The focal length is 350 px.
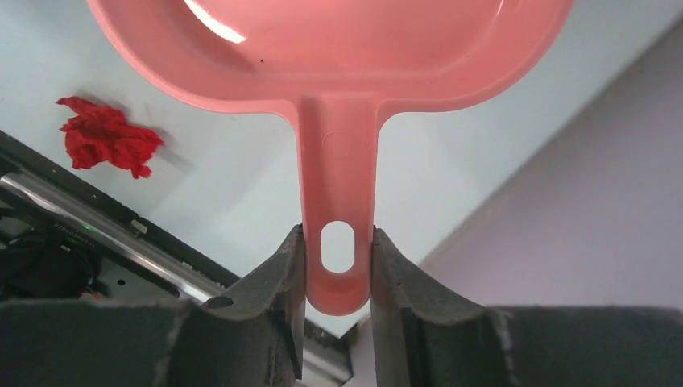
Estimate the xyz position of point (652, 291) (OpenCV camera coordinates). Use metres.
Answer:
(0.208, 0.066, 0.232)

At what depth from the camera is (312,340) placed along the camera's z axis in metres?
0.387

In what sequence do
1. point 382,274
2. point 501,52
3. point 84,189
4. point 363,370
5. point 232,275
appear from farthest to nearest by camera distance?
point 363,370 → point 232,275 → point 84,189 → point 501,52 → point 382,274

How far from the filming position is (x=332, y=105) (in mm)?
110

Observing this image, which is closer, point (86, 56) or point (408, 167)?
point (86, 56)

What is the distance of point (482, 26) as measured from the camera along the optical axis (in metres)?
0.127

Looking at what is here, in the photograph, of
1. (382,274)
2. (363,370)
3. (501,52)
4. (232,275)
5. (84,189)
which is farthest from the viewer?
(363,370)

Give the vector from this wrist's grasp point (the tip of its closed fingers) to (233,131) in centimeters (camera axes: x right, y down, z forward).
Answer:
(-8.8, -6.7, 13.1)

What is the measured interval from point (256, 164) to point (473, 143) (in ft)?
0.646

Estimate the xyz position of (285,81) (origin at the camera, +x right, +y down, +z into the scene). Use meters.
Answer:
(-0.021, -0.039, 0.122)

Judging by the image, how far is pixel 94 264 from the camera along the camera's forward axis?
0.293 m

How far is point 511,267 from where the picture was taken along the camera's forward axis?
324mm

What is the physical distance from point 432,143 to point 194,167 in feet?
0.678

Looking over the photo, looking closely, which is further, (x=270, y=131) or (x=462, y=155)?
(x=462, y=155)

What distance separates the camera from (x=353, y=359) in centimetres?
41.5

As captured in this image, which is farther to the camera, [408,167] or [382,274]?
[408,167]

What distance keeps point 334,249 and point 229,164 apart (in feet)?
0.411

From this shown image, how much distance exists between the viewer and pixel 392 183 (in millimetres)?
322

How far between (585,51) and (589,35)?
1.3cm

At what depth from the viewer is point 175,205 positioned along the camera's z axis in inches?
11.63

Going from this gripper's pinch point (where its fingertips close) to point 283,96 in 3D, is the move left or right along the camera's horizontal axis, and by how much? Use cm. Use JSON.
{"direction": "left", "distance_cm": 1.8}

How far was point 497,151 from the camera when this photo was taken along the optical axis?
327mm

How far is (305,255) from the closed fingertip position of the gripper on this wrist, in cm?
3.3

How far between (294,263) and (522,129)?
0.297 m

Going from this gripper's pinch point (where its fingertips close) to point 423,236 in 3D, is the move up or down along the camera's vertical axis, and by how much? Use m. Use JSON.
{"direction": "down", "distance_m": 0.026}

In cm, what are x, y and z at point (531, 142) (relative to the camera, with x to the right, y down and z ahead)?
(17.9, -4.9, 33.0)

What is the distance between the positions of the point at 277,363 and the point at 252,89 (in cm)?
8.6
